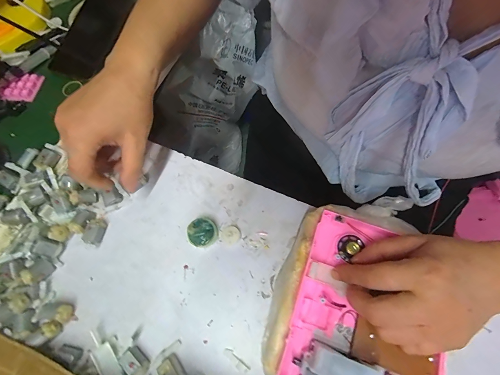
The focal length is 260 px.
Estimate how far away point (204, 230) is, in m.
0.294
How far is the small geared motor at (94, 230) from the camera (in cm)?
30.8
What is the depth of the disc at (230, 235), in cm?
30.6
